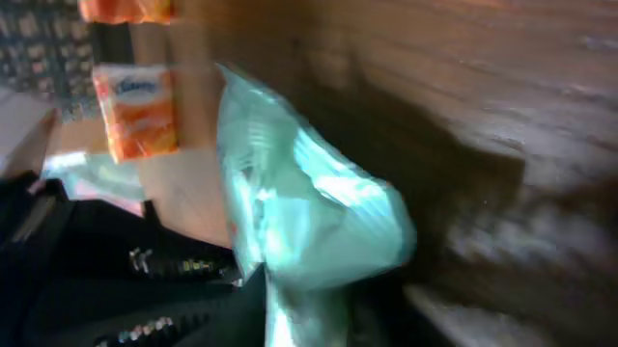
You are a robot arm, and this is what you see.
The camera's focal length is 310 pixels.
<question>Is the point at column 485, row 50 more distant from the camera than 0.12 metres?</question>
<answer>No</answer>
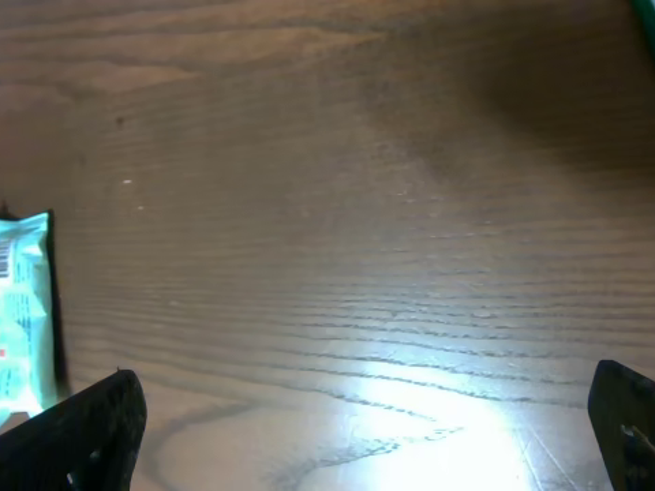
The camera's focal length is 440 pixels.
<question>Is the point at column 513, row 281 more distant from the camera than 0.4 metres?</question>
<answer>No</answer>
